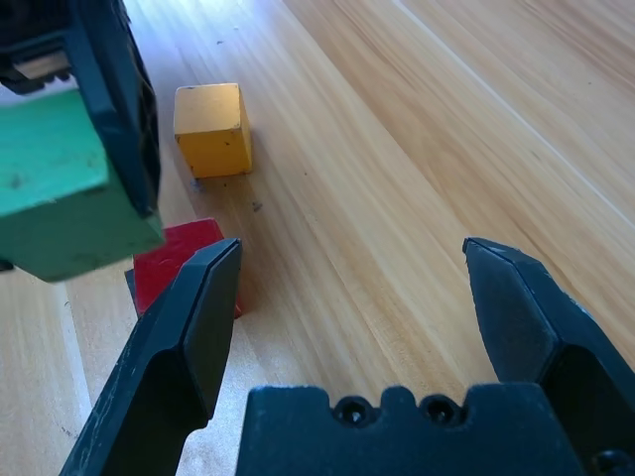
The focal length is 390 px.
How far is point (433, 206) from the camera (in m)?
0.24
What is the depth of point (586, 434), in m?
0.07
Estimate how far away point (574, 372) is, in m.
0.08
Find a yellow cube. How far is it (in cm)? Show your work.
Location: (213, 134)
Edge pixels: (207, 84), (217, 176)
Apparent size = sqrt((217 - 207)^2 + (176 - 84)^2) = 93 px
True size ≈ 5.6 cm
Distance from the camera = focal length * true size / apparent size = 390 * 5.6 / 93 = 23.5 cm
